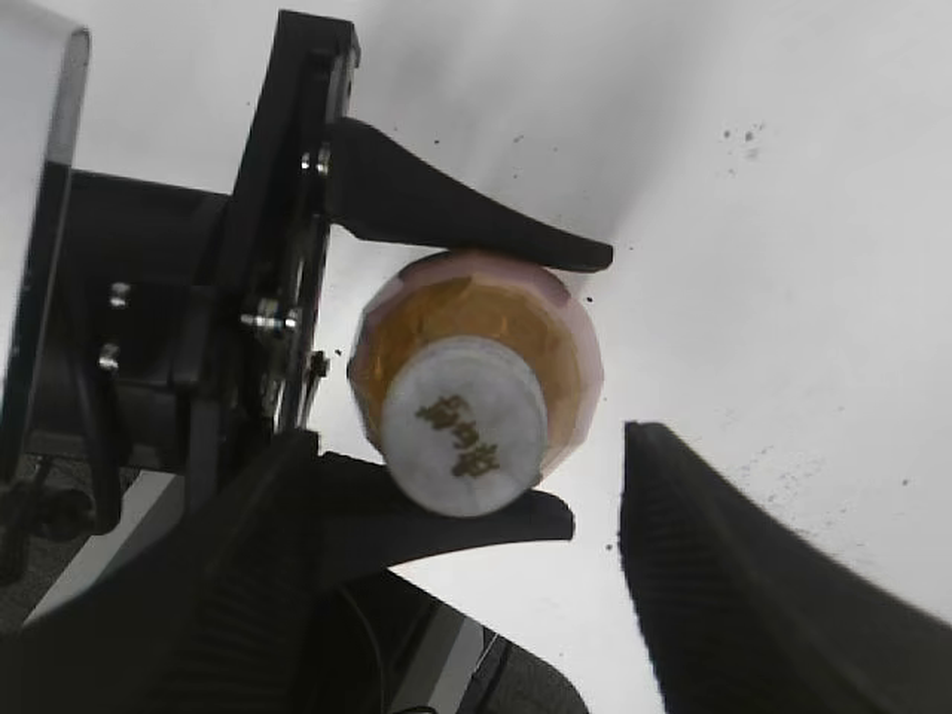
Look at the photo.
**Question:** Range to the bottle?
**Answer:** 0.123 m.

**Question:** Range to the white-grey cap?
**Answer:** 0.122 m.

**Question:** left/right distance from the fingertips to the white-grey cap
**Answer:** 0.001 m to the left.

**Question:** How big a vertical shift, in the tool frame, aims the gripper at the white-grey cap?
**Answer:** 0.008 m up.

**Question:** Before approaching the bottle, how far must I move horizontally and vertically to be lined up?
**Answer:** 0.000 m to the right; 0.016 m up.

